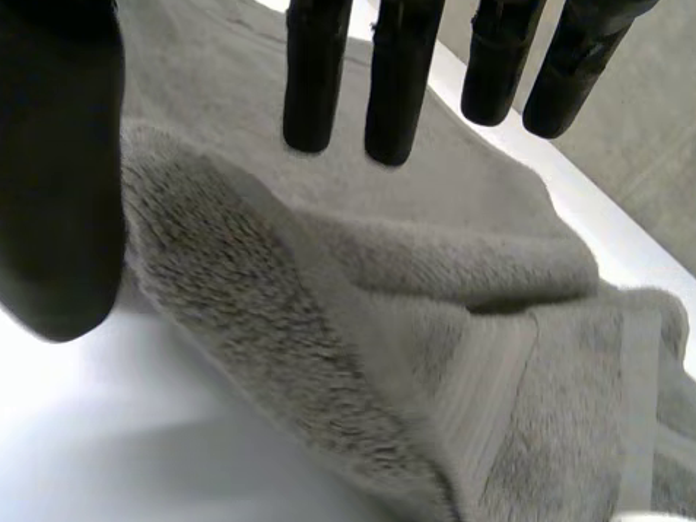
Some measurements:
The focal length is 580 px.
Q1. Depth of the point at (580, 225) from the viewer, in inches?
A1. ~22.5 in.

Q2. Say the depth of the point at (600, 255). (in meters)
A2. ~0.546 m.

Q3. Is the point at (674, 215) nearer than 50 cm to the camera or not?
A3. No.

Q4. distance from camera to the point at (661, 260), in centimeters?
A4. ~62.2 cm.

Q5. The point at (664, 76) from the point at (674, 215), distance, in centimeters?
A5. ~15.6 cm.

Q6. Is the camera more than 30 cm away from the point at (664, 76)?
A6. Yes.

